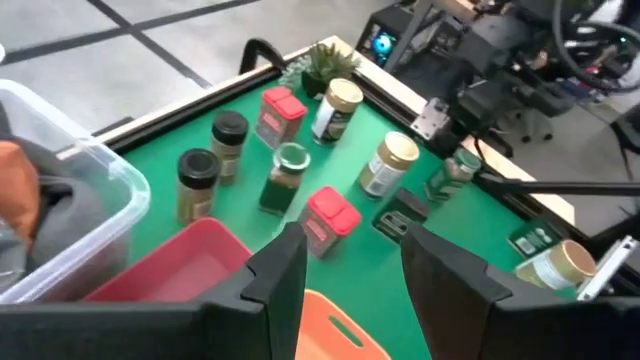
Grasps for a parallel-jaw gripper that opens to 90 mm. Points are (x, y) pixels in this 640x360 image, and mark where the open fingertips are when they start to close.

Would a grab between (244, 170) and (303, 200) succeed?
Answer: No

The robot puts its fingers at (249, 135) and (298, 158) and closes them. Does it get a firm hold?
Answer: No

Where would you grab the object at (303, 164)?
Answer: [[262, 163], [310, 177]]

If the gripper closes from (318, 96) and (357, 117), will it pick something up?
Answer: Yes

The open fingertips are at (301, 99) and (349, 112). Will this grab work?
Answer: No

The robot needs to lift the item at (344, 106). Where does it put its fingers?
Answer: [[318, 94], [359, 115]]

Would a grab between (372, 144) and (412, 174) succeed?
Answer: Yes

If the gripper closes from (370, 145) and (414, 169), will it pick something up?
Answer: Yes

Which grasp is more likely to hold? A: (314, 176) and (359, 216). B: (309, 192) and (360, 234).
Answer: B

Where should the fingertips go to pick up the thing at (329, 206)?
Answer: [[301, 201], [351, 243]]

